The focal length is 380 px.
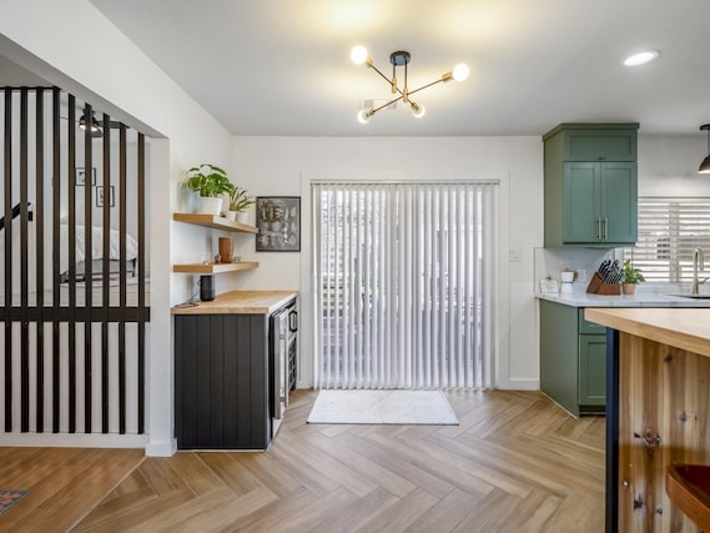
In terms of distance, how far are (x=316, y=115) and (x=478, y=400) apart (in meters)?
2.87

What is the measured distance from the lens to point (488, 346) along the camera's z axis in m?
3.70

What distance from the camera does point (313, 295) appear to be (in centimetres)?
372

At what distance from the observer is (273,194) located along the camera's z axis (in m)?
3.74

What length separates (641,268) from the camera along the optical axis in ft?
12.3

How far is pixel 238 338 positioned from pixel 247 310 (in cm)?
20

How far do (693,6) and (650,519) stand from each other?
220 cm

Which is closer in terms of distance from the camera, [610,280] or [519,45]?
[519,45]

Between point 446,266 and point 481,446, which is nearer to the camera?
point 481,446

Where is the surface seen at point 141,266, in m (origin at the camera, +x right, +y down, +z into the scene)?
(-1.42, 0.00, 2.53)

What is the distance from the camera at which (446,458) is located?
7.94ft

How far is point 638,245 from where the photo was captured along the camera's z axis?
3714 mm

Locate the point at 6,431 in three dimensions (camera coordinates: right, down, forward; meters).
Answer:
(-2.33, 1.10, 2.57)

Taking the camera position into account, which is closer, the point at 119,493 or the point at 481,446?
the point at 119,493

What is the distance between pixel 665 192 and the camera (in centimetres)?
369

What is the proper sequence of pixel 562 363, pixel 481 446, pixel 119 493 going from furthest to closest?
1. pixel 562 363
2. pixel 481 446
3. pixel 119 493

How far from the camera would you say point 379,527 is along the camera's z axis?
1819 mm

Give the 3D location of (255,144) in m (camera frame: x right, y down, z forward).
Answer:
(-0.98, -1.20, 3.74)

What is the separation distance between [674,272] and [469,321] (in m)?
2.10

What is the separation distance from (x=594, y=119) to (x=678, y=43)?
119 cm

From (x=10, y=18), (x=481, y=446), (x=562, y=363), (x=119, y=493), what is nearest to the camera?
(x=10, y=18)

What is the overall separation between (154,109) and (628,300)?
373 cm

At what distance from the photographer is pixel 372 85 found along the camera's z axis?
8.63ft
